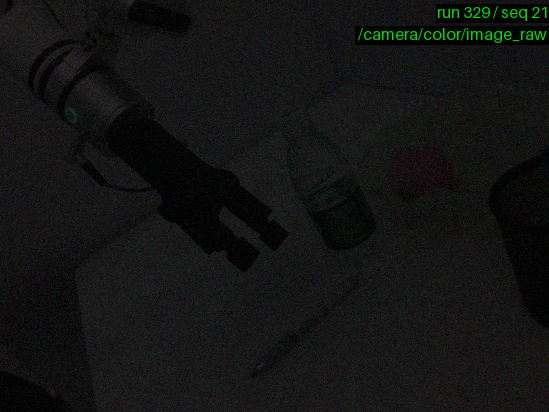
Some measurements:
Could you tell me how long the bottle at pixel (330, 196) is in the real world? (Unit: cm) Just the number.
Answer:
18.3
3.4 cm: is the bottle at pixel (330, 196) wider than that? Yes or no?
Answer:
yes
